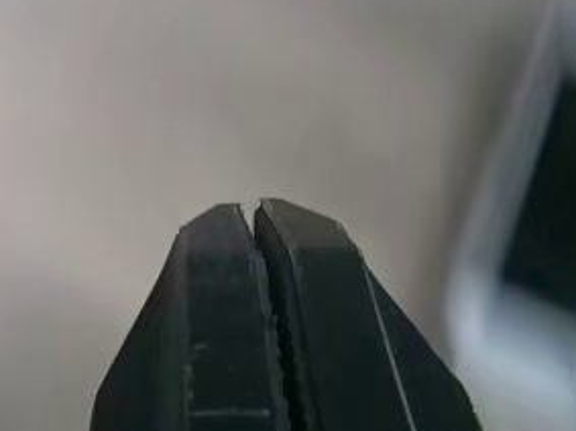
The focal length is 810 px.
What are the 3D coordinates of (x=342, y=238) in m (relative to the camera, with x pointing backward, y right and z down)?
(-0.081, 0.005, 0.002)

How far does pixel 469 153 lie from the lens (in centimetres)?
20.8

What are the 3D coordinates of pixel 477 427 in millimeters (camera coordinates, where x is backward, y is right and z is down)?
(-66, 15, 17)

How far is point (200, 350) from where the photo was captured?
6.6 cm

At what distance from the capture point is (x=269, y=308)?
7.3 centimetres

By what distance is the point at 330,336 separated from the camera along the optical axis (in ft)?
0.227

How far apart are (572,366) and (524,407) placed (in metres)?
0.017

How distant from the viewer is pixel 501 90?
225 millimetres

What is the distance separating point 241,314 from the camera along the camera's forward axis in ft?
0.229

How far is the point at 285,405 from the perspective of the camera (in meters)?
0.064

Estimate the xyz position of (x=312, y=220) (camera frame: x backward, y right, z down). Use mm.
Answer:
(-86, 2, 0)

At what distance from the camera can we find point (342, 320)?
0.233ft

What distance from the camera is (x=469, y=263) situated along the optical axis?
0.611ft

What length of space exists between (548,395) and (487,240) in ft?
0.125
